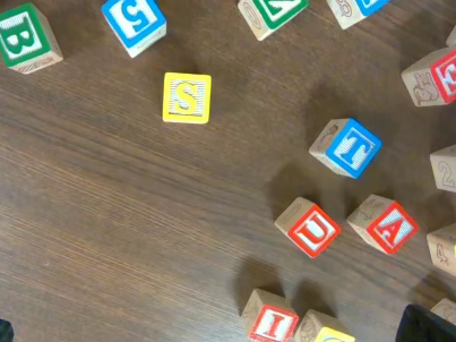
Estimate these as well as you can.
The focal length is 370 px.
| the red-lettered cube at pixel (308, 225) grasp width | 4 centimetres |
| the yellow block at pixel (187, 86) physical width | 3 centimetres |
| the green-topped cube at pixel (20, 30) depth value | 22 centimetres |
